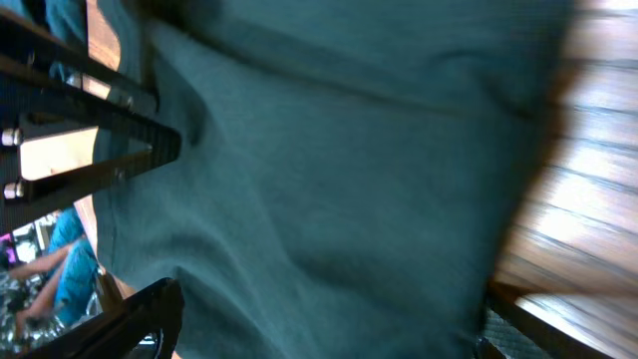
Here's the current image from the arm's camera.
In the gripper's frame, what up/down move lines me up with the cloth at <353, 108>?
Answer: 4.7 cm up
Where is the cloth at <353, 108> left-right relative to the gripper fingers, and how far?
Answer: 1.2 cm right
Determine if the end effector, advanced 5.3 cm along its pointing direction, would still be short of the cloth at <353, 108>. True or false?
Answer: False
